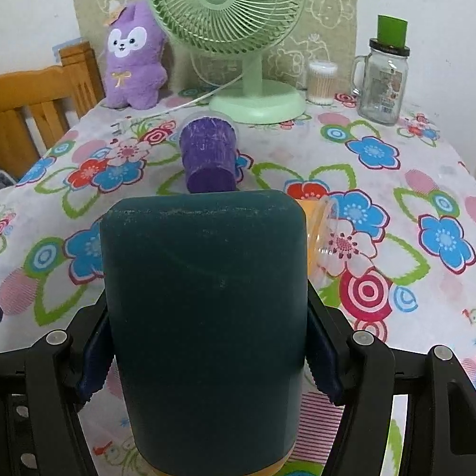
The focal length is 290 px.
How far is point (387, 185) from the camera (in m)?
0.320
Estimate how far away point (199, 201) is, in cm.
8.3
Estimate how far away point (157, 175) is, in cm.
37.7
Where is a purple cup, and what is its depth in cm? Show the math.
Location: (208, 134)
Endpoints: (181, 152), (235, 152)
Size in the image = 235 - 181 = 54 px
Real size ~ 6.0 cm
Depth = focal length * real size / size in the image = 290 * 6.0 / 54 = 32.2 cm
